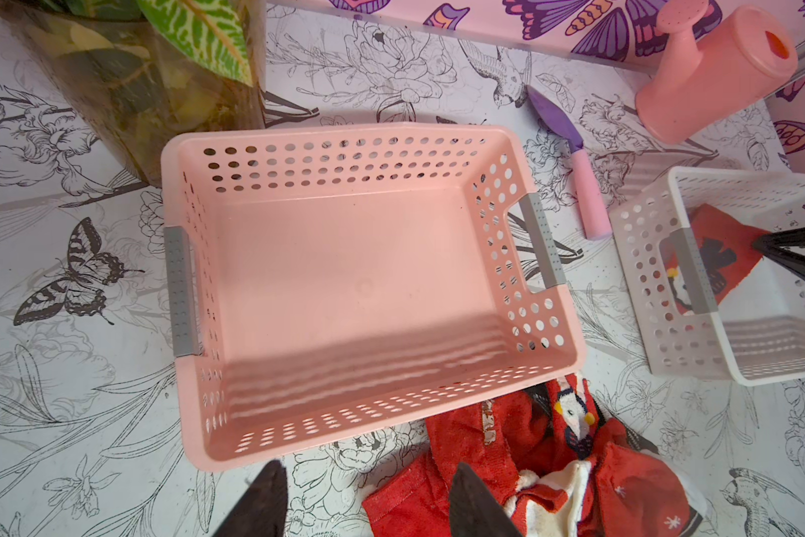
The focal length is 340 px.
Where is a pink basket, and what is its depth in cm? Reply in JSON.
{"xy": [358, 314], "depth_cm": 31.4}
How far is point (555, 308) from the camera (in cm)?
28.3
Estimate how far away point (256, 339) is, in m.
0.290
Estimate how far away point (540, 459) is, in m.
0.273
